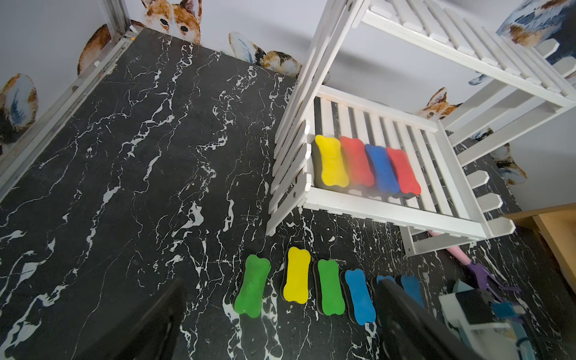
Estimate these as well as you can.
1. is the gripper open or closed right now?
it's open
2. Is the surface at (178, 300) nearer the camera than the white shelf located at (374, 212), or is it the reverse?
surface at (178, 300)
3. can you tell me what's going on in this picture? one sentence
a white slatted rack stands on a black marble-patterned surface with colorful bone-shaped pieces on its lower shelf and more lying in front of it, near the gripper's dark fingers.
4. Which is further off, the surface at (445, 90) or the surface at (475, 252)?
surface at (445, 90)
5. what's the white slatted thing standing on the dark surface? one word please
rack
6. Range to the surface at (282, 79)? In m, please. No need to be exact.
0.55
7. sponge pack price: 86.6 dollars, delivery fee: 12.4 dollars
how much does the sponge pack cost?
86.6 dollars
